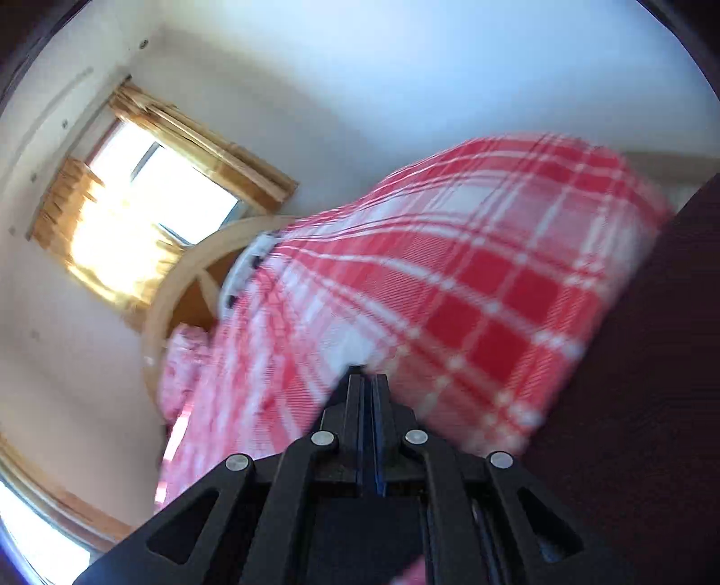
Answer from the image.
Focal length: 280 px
Along the viewing direction, how far away is the point at (x=179, y=282)?
a) 0.84 meters
b) 1.58 meters
c) 0.44 meters
d) 3.00 meters
Answer: b) 1.58 meters
If I'm looking through this camera, how far away is the point at (x=486, y=361)?
a) 0.10 meters
b) 0.07 meters
c) 0.22 meters
d) 0.15 meters
Answer: d) 0.15 meters
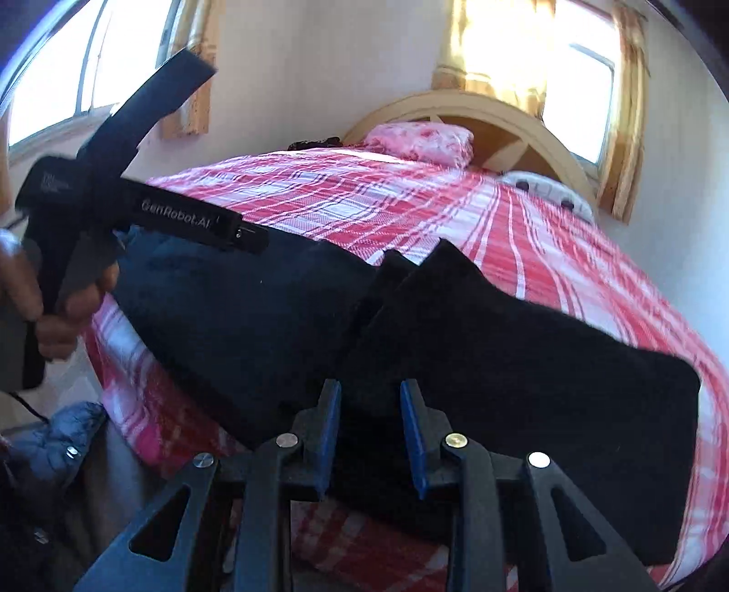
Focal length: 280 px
Along the viewing direction, how far away is the point at (x=535, y=395)?
a) 0.07 meters
b) 0.11 meters
Answer: b) 0.11 meters
If I'm looking through this camera, how far away is the point at (x=274, y=419)?
a) 0.21 meters
b) 0.11 meters
Answer: b) 0.11 meters
